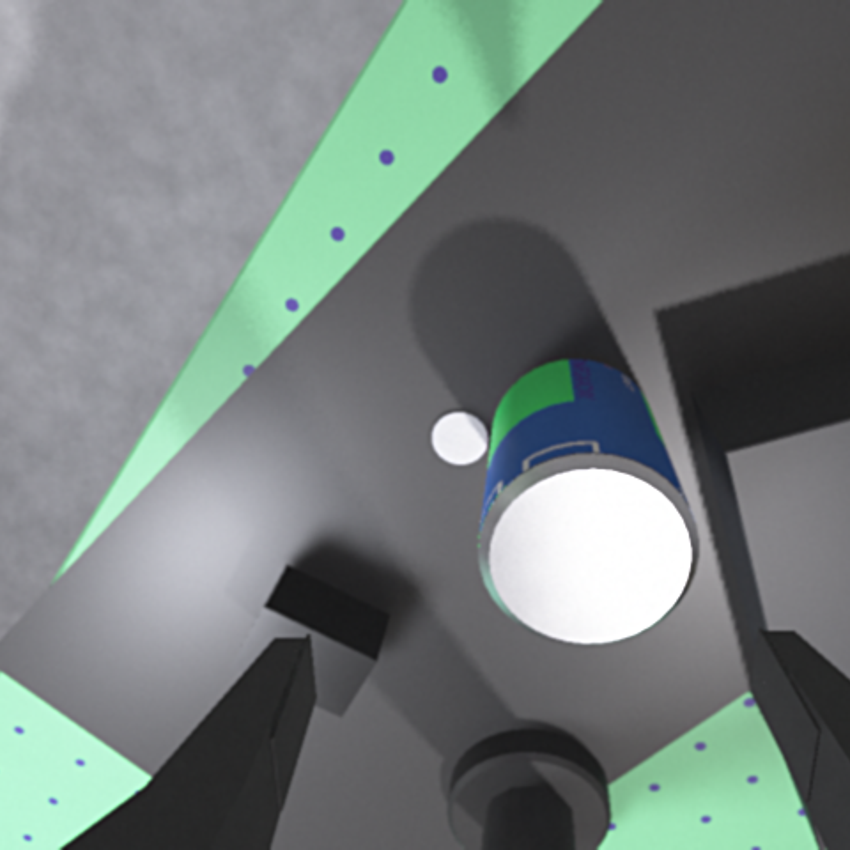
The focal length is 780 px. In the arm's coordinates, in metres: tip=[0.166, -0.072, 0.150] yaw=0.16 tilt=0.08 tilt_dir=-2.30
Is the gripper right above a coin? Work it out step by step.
Coin: pixel (459, 438)
Spot straight below the gripper: (533, 484)
Error right in the image ≈ -0.033 m
Error up in the image ≈ -0.030 m (as if seen from straight overhead; perspective puts the point's pixel above the landing spot)
Image right, in the arm's axes = (cos(yaw), sin(yaw)) = (cos(0.16), sin(0.16)) = (0.987, 0.159)
Image up, in the arm's axes = (-sin(yaw), cos(yaw)) = (-0.159, 0.987)
Move = error right × image right + error up × image up = -0.033 × (0.987, 0.159) + (-0.030) × (-0.159, 0.987) = (-0.028, -0.035) m
Target = tip + move = (0.166, -0.072) + (-0.028, -0.035) = (0.138, -0.107) m
Length of the move = √((-0.028)² + (-0.035)²) = 0.045 m
Lined up (within 0.02 m)? 0.045 ≥ 0.02, so no
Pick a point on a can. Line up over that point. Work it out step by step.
Can: pixel (583, 509)
Spot straight below the gripper: (533, 484)
Error right in the image ≈ 0.016 m
Error up in the image ≈ -0.009 m
Image right, in the arm's axes = (cos(yaw), sin(yaw)) = (cos(0.16), sin(0.16)) = (0.987, 0.159)
Image up, in the arm's axes = (-sin(yaw), cos(yaw)) = (-0.159, 0.987)
Move = error right × image right + error up × image up = 0.016 × (0.987, 0.159) + (-0.009) × (-0.159, 0.987) = (0.017, -0.006) m
Target = tip + move = (0.166, -0.072) + (0.017, -0.006) = (0.183, -0.078) m
Length of the move = √(0.017² + (-0.006)²) = 0.018 m
Lined up before moving (within 0.02 m)? 0.018 < 0.02, so yes
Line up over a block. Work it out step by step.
Block: pixel (332, 627)
Spot straight below the gripper: (533, 484)
Error right in the image ≈ -0.094 m
Error up in the image ≈ -0.118 m
Image right, in the arm's axes = (cos(yaw), sin(yaw)) = (cos(0.16), sin(0.16)) = (0.987, 0.159)
Image up, in the arm's axes = (-sin(yaw), cos(yaw)) = (-0.159, 0.987)
Move = error right × image right + error up × image up = -0.094 × (0.987, 0.159) + (-0.118) × (-0.159, 0.987) = (-0.074, -0.131) m
Target = tip + move = (0.166, -0.072) + (-0.074, -0.131) = (0.092, -0.203) m
Length of the move = √((-0.074)² + (-0.131)²) = 0.150 m
Lined up before moving (within 0.02 m)? 0.150 ≥ 0.02, so no
